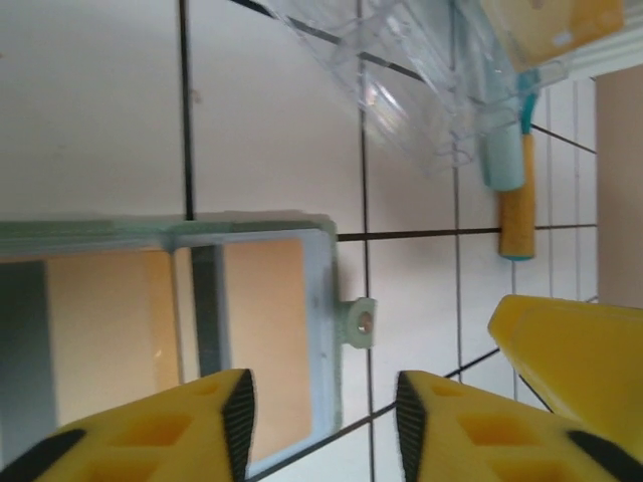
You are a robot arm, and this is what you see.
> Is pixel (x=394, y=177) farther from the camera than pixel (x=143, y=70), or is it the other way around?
pixel (x=394, y=177)
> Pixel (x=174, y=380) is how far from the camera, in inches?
5.3
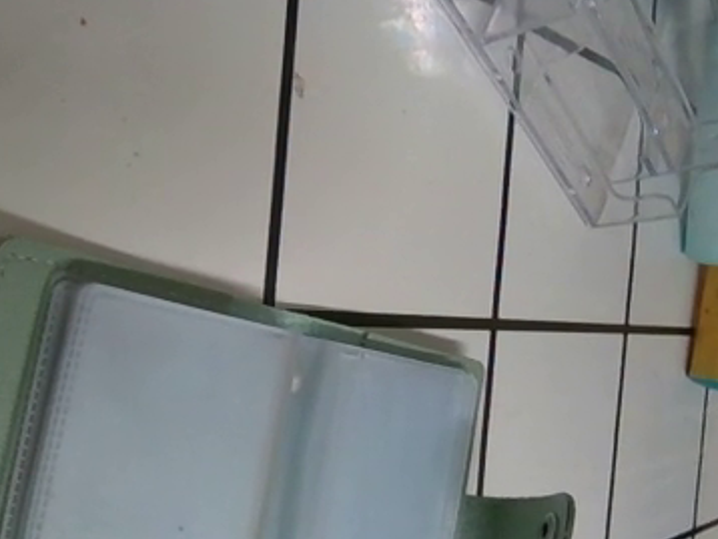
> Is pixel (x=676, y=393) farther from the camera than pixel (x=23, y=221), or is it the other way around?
pixel (x=676, y=393)
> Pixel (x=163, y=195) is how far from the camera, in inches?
6.5
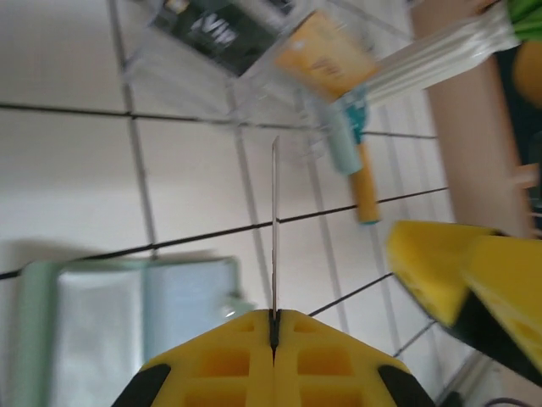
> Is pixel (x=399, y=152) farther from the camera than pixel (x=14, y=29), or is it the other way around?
pixel (x=399, y=152)
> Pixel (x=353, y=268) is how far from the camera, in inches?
15.9
